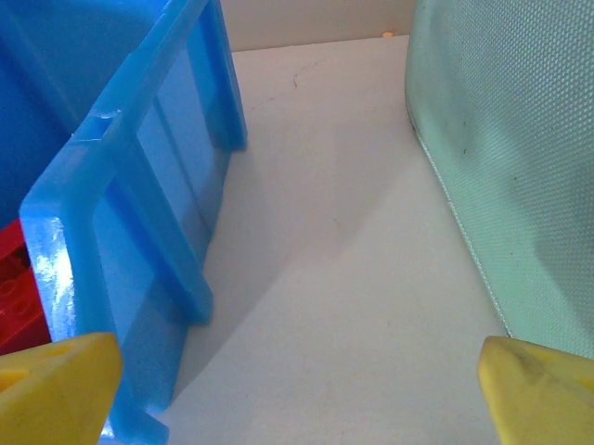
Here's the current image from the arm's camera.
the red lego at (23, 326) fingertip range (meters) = 0.144
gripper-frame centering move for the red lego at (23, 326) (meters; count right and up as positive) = (-0.126, -0.044)
